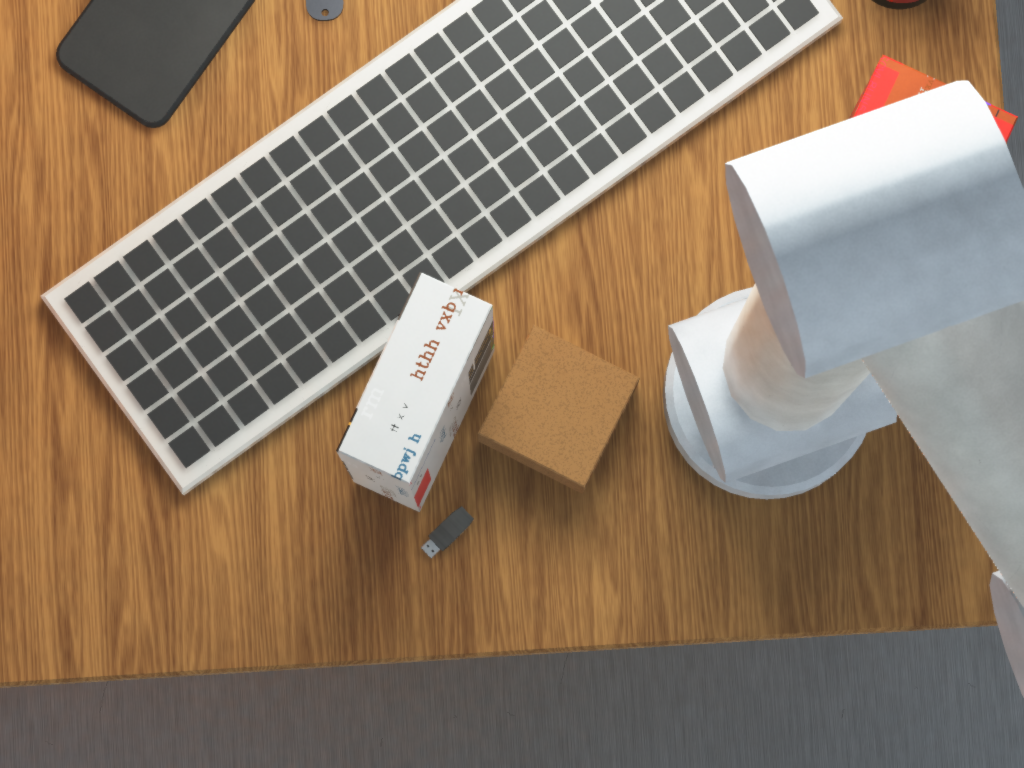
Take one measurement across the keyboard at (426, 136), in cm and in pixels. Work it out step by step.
True size ≈ 13.1 cm
Edge pixels: (371, 60), (513, 257)
Size in the image = √((513 − 371)² + (257 − 60)²) = 243 px
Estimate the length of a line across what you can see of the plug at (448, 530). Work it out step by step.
True size ≈ 3.1 cm
Edge pixels: (426, 553), (467, 512)
Size in the image = √((467 − 426)² + (553 − 512)²) = 58 px
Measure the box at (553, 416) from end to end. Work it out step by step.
True size ≈ 6.7 cm
Edge pixels: (528, 466), (586, 351)
Size in the image = √((586 − 528)² + (466 − 351)²) = 129 px
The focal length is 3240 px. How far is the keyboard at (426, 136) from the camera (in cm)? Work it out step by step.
Depth = focal length × true size ÷ size in the image = 3240 × 13.1 ÷ 243 = 174.7 cm
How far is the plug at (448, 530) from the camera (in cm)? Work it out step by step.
Depth = focal length × true size ÷ size in the image = 3240 × 3.1 ÷ 58 = 173.2 cm
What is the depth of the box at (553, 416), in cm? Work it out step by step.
Depth = focal length × true size ÷ size in the image = 3240 × 6.7 ÷ 129 = 168.3 cm
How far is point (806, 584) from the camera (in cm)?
171.3
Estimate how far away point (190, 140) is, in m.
1.74
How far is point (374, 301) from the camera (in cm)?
171.6
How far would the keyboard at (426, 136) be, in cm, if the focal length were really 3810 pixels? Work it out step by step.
Depth = focal length × true size ÷ size in the image = 3810 × 13.1 ÷ 243 = 205.4 cm
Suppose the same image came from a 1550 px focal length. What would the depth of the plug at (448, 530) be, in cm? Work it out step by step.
Depth = focal length × true size ÷ size in the image = 1550 × 3.1 ÷ 58 = 82.8 cm
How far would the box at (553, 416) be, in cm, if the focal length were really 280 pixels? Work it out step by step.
Depth = focal length × true size ÷ size in the image = 280 × 6.7 ÷ 129 = 14.5 cm
